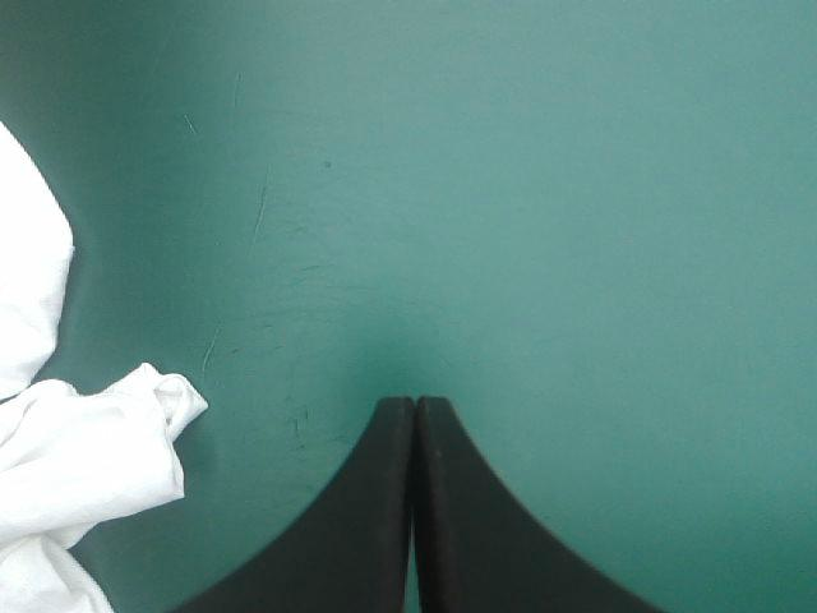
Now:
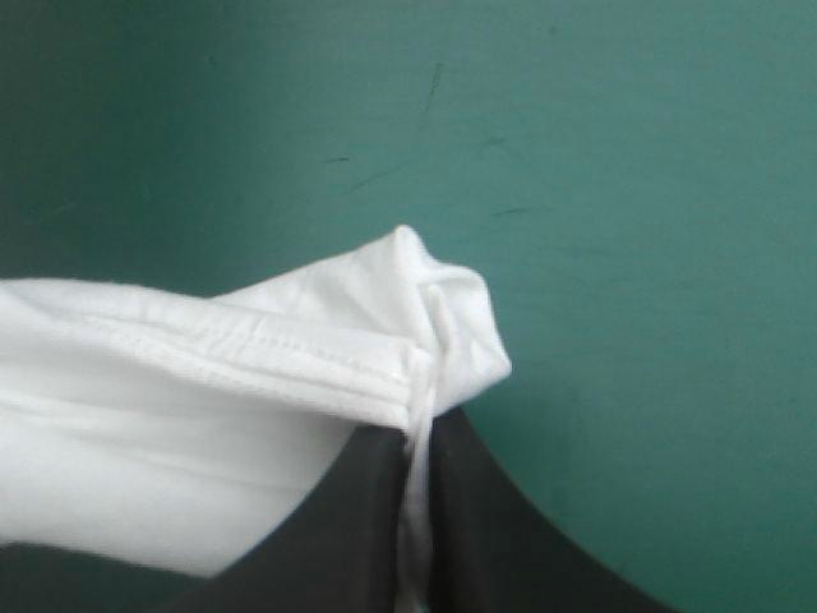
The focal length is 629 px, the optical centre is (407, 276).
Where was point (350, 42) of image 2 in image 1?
[219, 179]
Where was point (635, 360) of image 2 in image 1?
[385, 346]
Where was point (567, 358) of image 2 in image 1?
[347, 347]
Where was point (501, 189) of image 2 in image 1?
[307, 255]
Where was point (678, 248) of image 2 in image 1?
[408, 282]
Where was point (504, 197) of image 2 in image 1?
[310, 260]
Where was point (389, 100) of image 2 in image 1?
[243, 210]
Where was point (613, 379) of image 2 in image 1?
[373, 357]
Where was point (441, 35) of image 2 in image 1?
[270, 172]
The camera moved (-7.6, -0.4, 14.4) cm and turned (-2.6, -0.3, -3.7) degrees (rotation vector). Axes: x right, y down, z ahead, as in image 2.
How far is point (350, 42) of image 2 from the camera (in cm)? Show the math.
In image 1: (219, 179)
Lens distortion: small
With the camera's turn undone = (219, 179) rotated by (2.6, 0.3, 3.7) degrees = (229, 138)
Shift in x = 229 - 350 = -121 px
Pixels from centre = 229 - 407 = -178 px
Depth = (focal length * move right - pixels from centre * move ahead) / shift = (629 * (-7.6) - (-178) * 14.4) / (-121) = (-4780.4 - (-2563.2)) / (-121) = -2217.2 / (-121) = 18.3 cm
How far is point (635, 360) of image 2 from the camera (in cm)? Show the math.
In image 1: (385, 346)
Lens distortion: small
With the camera's turn undone = (385, 346) rotated by (2.6, 0.3, 3.7) degrees = (385, 316)
Shift in x = 385 - 635 = -250 px
Pixels from centre = 385 - 407 = -22 px
Depth = (focal length * move right - pixels from centre * move ahead) / shift = (629 * (-7.6) - (-22) * 14.4) / (-250) = (-4780.4 - (-316.8)) / (-250) = -4463.6 / (-250) = 17.9 cm
